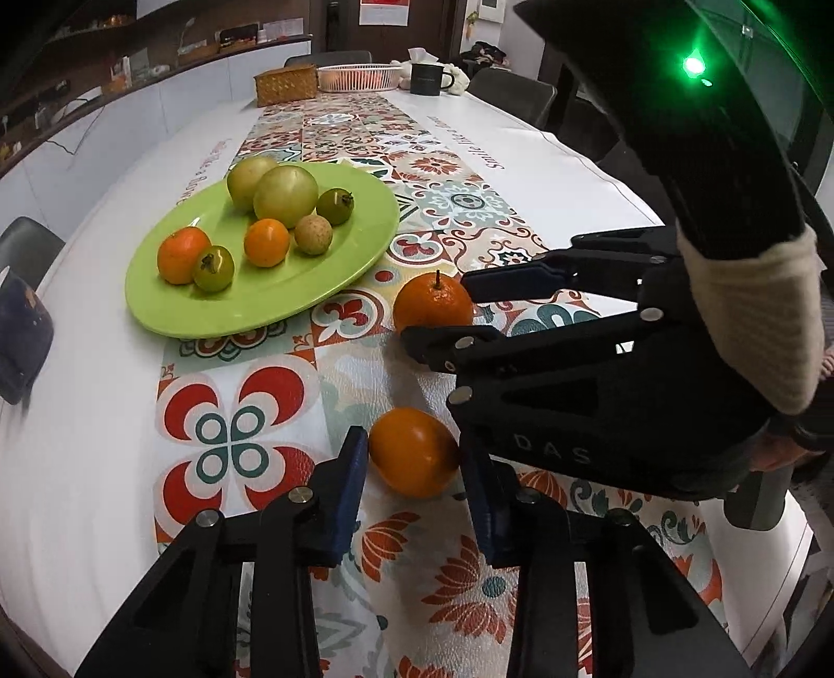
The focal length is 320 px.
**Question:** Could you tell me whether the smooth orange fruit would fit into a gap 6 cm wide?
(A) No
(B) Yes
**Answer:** (B)

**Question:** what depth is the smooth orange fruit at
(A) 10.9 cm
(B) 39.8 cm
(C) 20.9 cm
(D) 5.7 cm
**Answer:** (A)

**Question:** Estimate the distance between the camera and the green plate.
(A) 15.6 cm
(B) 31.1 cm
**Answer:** (A)

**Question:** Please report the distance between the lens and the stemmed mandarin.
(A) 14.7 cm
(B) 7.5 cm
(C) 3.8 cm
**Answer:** (A)

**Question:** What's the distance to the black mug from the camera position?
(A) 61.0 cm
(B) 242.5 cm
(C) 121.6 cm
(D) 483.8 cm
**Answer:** (A)

